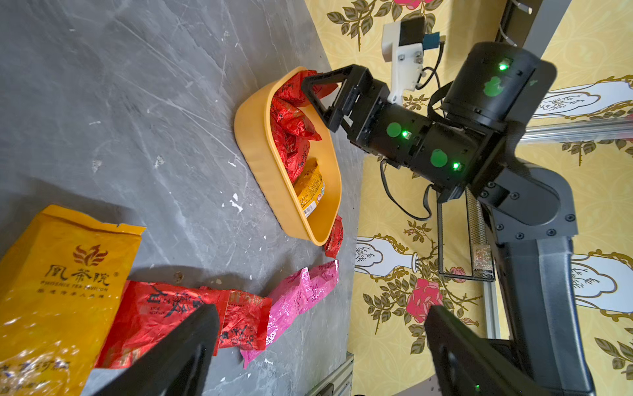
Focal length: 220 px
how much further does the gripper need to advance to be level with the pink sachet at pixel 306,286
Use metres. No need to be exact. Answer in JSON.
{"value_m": 0.20}
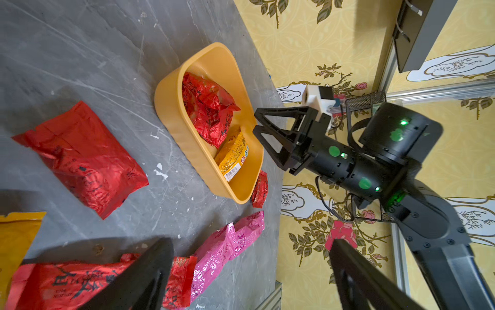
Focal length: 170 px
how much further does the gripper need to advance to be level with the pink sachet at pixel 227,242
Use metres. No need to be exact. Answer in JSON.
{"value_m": 0.15}
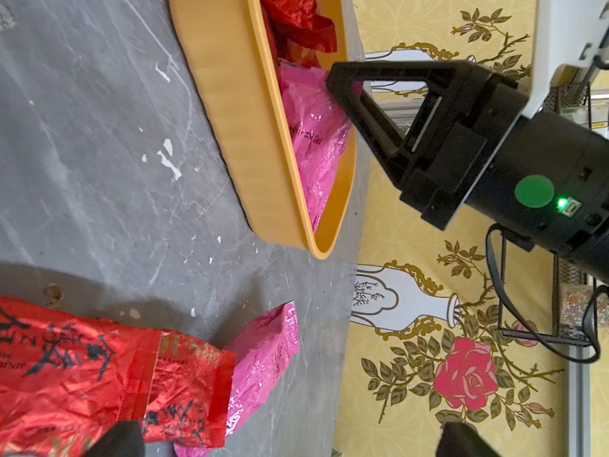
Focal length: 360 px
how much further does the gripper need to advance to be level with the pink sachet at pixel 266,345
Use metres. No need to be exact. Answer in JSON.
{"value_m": 0.15}
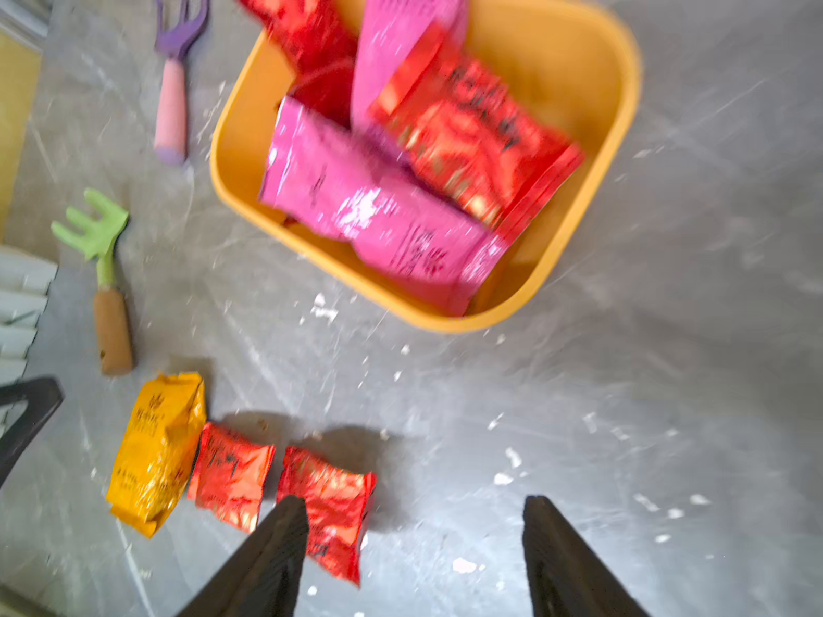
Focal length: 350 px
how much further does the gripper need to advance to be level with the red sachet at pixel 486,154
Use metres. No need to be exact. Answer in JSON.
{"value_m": 0.12}
